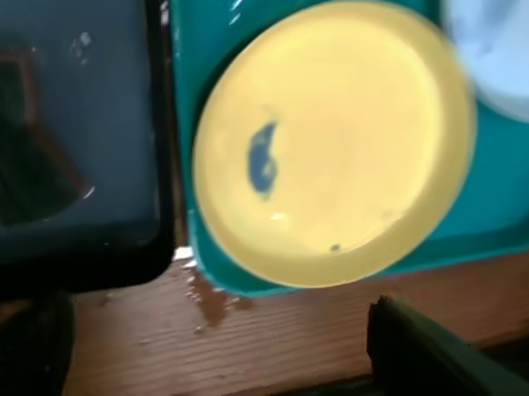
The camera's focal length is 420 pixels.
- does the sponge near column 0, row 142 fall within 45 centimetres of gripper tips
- yes
